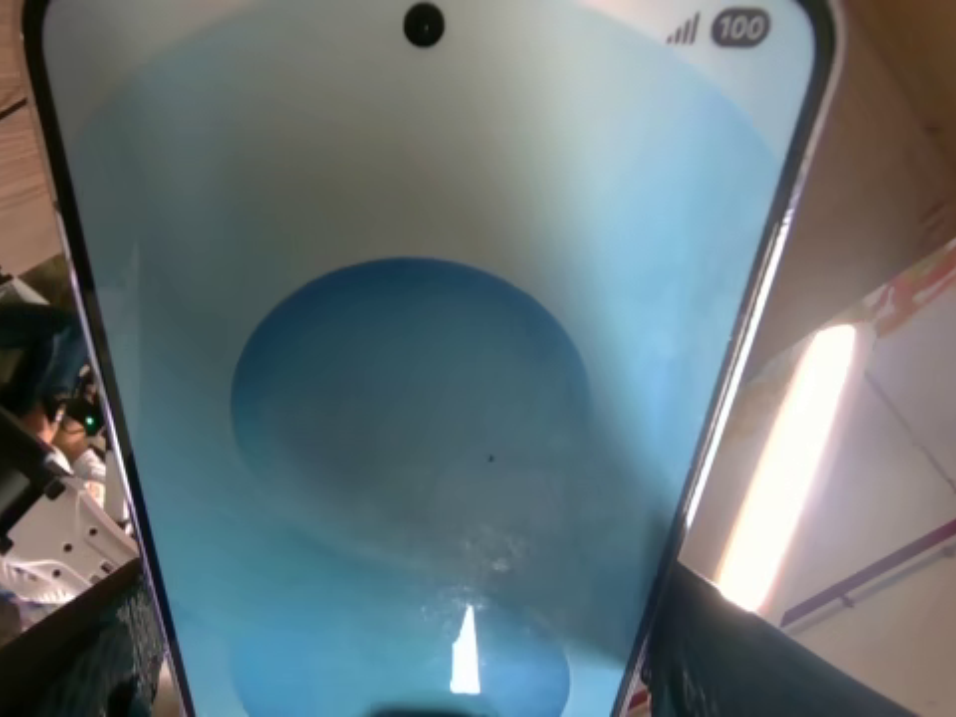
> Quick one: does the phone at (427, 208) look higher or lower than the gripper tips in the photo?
higher
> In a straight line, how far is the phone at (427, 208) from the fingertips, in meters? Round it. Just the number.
0.06
